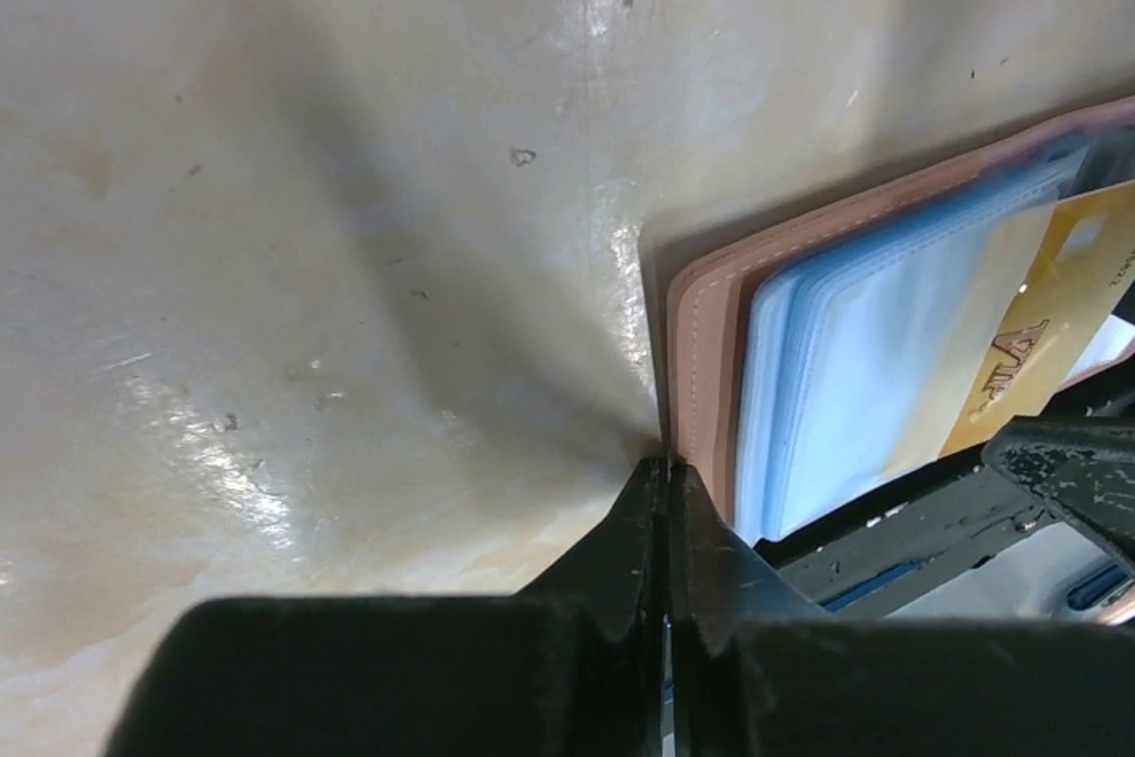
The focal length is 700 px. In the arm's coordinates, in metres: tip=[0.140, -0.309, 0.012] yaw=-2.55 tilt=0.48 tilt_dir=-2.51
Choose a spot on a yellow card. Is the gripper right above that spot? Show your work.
Yellow card: pixel (1110, 225)
Spot straight below the gripper: (660, 470)
Error right in the picture ≈ 0.093 m
Error up in the picture ≈ 0.043 m
Picture right, in the arm's axes = (cos(yaw), sin(yaw)) = (cos(-2.55), sin(-2.55)) = (-0.830, -0.558)
Picture up, in the arm's axes = (-sin(yaw), cos(yaw)) = (0.558, -0.830)
Move = error right · picture right + error up · picture up = 0.093 · (-0.830, -0.558) + 0.043 · (0.558, -0.830) = (-0.053, -0.088) m
New position = tip + move = (0.140, -0.309) + (-0.053, -0.088) = (0.087, -0.397) m
Distance to move = √((-0.053)² + (-0.088)²) = 0.103 m
Lined up (within 0.02 m)? 0.103 ≥ 0.02, so no
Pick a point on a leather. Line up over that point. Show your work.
Leather: pixel (711, 288)
Spot straight below the gripper: (660, 470)
Error right in the picture ≈ 0.006 m
Error up in the picture ≈ 0.054 m
Picture right, in the arm's axes = (cos(yaw), sin(yaw)) = (cos(-2.55), sin(-2.55)) = (-0.830, -0.558)
Picture up, in the arm's axes = (-sin(yaw), cos(yaw)) = (0.558, -0.830)
Move = error right · picture right + error up · picture up = 0.006 · (-0.830, -0.558) + 0.054 · (0.558, -0.830) = (0.025, -0.048) m
New position = tip + move = (0.140, -0.309) + (0.025, -0.048) = (0.165, -0.357) m
Distance to move = √(0.025² + (-0.048)²) = 0.054 m
Lined up to begin with (within 0.02 m)? 0.054 ≥ 0.02, so no
